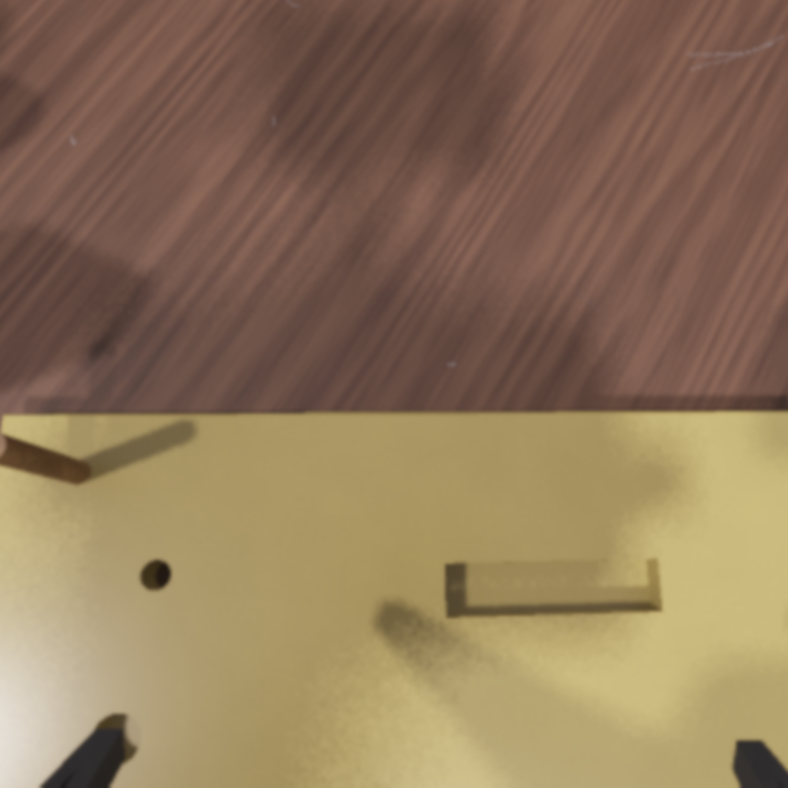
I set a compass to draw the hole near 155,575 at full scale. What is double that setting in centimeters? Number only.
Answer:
0.6
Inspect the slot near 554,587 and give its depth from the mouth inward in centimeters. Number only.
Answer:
0.8
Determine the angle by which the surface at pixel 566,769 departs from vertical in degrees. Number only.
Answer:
90
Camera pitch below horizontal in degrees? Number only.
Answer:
77
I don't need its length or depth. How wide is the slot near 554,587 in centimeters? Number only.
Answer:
1.0
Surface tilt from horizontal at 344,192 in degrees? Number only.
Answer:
0
